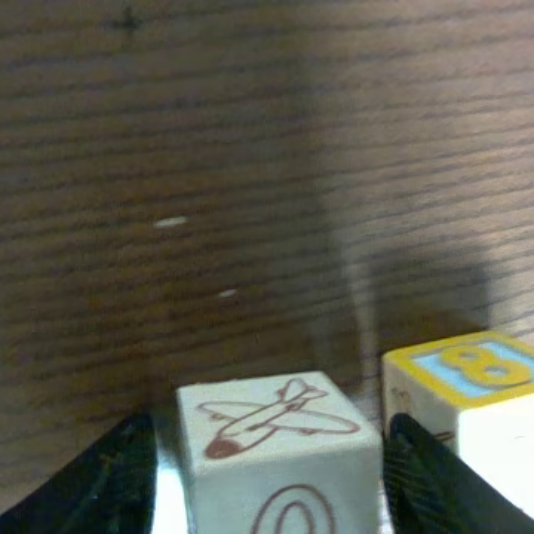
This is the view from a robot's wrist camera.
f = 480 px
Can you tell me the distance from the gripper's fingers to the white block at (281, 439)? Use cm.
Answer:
That's about 2.2 centimeters.
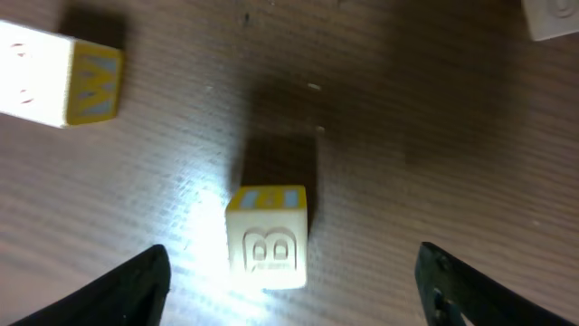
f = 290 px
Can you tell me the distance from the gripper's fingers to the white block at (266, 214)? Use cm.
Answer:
That's about 2.0 centimeters.
